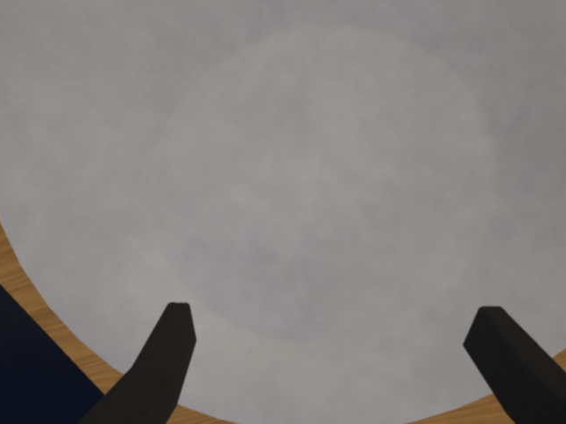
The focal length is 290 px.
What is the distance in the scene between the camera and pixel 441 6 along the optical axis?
3.63 inches

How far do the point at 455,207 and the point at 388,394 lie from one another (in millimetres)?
107

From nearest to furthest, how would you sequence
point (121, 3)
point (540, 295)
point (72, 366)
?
1. point (121, 3)
2. point (540, 295)
3. point (72, 366)

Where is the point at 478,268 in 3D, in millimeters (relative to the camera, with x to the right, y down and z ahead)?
(89, 25, 135)

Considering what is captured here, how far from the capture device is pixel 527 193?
0.388 feet

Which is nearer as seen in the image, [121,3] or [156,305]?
[121,3]

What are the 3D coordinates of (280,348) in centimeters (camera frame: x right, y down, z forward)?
(-0.2, 7.4, 15.8)

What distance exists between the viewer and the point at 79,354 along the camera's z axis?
169 millimetres

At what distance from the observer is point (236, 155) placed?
4.53 inches

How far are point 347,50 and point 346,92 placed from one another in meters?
0.013

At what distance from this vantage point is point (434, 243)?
0.132m

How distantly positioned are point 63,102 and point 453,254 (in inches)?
6.56

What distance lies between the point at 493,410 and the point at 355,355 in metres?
0.107

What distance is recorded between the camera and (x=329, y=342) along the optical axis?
15.7 cm

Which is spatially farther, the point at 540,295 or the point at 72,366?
the point at 72,366

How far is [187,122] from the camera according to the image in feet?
0.360

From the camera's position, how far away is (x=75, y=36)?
89mm

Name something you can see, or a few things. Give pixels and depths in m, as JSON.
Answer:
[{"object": "plate", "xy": [320, 185], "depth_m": 0.120}]
